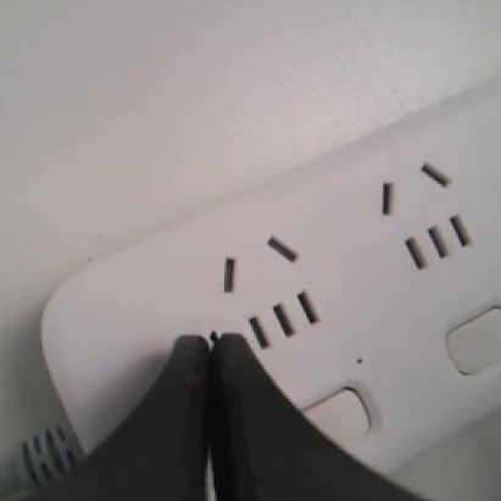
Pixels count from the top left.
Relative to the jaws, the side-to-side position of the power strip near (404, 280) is 4.5 cm to the right.
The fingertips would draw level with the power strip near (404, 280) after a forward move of 2.8 cm.
